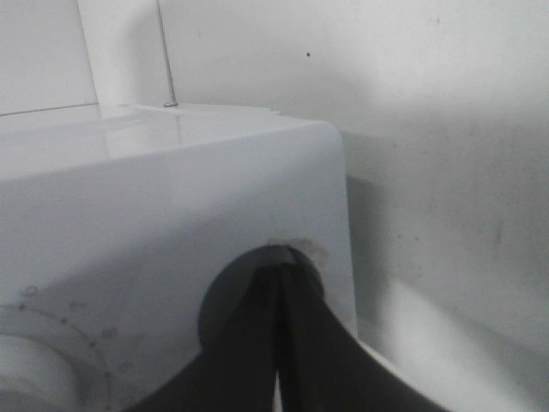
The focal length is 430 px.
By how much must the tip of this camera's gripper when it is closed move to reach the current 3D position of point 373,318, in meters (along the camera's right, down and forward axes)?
(0.034, 0.013, 0.027)

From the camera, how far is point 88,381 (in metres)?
0.092

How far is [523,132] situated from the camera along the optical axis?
8.5cm

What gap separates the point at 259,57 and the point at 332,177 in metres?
0.095

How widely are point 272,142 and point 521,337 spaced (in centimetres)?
7.1

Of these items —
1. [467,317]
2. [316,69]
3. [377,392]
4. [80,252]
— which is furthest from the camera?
[316,69]

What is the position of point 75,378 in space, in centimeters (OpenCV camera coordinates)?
(-4.1, 3.9, 8.9)

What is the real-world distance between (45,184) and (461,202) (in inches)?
3.58

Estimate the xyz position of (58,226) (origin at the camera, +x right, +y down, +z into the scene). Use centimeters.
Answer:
(-4.3, 0.7, 8.5)

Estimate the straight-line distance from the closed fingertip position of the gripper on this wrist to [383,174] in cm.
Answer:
4.8

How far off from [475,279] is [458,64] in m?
0.050

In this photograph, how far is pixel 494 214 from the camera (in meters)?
0.095

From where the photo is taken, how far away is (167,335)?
9.9 cm

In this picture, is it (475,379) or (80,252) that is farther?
(475,379)

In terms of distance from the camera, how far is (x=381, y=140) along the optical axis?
0.408ft

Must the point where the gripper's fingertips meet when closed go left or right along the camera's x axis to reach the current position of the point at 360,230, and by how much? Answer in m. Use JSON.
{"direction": "right", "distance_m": 0.029}

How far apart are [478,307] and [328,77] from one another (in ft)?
0.269

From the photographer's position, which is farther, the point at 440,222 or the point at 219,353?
the point at 440,222

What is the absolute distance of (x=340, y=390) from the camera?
0.064 metres

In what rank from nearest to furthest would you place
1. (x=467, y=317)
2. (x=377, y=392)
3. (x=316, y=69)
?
(x=377, y=392) → (x=467, y=317) → (x=316, y=69)

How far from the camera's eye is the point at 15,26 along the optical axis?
76.5 cm

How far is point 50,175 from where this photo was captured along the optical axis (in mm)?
84

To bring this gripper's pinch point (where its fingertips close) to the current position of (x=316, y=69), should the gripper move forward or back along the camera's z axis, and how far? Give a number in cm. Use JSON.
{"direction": "forward", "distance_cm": 2.7}

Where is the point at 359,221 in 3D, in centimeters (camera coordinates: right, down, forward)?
(2.9, 1.0, 14.3)

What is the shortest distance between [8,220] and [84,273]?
0.058ft

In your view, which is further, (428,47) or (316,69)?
(316,69)

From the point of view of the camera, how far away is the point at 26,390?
0.240 feet
